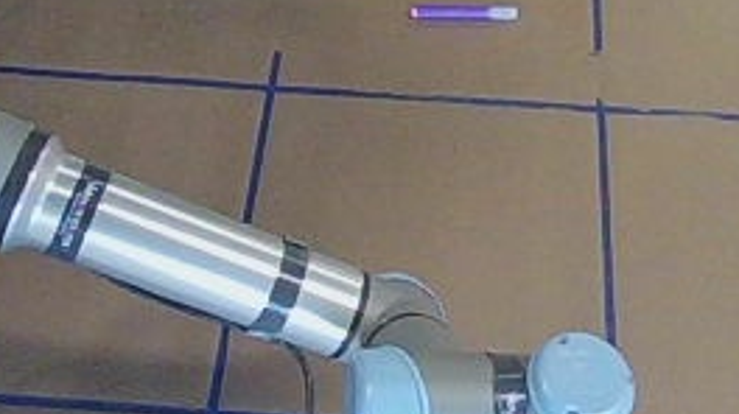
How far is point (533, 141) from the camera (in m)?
1.211
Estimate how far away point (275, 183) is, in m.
1.180
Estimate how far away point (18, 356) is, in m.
1.058
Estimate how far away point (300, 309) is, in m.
0.798
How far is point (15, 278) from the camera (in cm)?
110.8
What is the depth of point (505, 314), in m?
1.085
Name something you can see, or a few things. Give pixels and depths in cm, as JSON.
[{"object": "purple highlighter pen", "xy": [418, 12], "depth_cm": 131.8}]
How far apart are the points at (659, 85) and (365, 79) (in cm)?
35.8
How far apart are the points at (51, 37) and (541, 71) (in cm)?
61.5
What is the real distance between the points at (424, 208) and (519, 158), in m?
0.130
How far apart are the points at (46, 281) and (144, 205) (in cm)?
39.7
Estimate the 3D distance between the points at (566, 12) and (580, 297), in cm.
40.1
